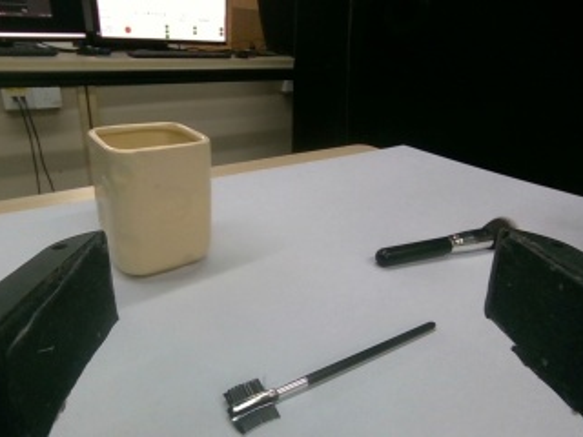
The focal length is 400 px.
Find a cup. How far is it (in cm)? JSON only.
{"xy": [148, 157], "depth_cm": 28.1}
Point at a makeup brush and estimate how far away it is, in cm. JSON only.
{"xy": [250, 399], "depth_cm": 21.8}
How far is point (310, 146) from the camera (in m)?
1.61
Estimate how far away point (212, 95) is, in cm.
169.0
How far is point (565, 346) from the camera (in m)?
0.07
